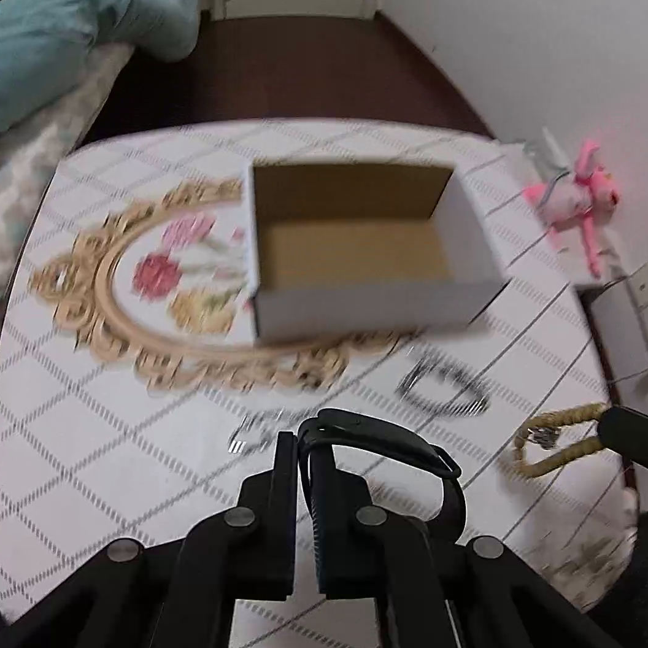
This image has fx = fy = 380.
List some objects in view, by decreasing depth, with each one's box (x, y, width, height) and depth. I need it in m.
pink plush toy: [523, 140, 97, 139]; 0.597 m
white cardboard box: [243, 161, 265, 182]; 0.315 m
silver chain bracelet: [396, 350, 94, 67]; 0.270 m
silver chain bracelet: [228, 407, 90, 49]; 0.253 m

